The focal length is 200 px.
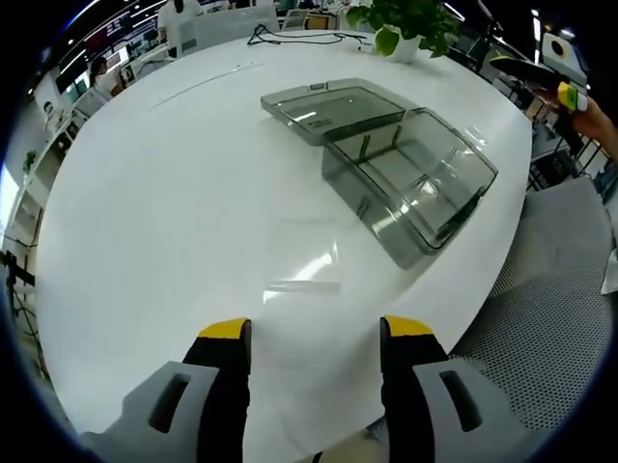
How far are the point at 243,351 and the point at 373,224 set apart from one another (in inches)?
4.78

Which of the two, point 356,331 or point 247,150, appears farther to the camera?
point 247,150

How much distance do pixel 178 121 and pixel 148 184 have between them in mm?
131

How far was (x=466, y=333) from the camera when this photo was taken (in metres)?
0.12

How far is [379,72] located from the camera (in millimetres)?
343

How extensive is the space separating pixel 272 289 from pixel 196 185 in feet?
0.41

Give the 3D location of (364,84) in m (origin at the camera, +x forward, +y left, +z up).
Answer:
(0.235, -0.074, 0.214)

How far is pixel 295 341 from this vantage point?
11.8 centimetres

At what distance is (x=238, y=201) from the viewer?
0.16 metres

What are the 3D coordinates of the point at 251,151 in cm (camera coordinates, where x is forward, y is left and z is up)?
(19.3, 6.4, 8.1)

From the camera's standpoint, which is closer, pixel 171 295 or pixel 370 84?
pixel 171 295

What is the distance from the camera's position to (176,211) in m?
0.16

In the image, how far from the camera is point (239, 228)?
15.3cm

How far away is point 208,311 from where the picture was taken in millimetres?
123

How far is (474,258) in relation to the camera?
0.15 metres

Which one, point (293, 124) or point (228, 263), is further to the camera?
point (293, 124)

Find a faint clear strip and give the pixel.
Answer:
[304, 285]

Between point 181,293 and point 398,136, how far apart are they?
0.26 m
